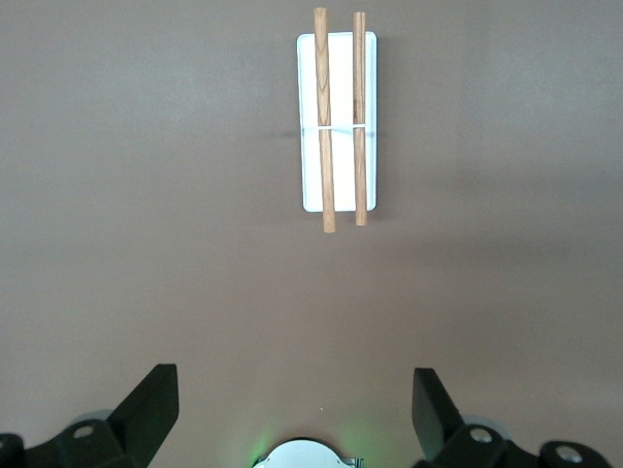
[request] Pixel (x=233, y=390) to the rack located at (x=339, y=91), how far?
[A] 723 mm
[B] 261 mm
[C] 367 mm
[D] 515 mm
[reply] D
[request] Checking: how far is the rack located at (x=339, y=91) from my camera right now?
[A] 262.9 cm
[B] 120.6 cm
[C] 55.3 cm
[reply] C
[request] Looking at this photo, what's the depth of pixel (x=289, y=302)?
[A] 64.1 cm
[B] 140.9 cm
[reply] A
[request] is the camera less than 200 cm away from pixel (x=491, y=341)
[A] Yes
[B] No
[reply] A
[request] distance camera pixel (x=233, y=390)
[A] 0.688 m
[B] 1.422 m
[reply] A
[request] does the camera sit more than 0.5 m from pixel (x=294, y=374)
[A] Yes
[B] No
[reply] A
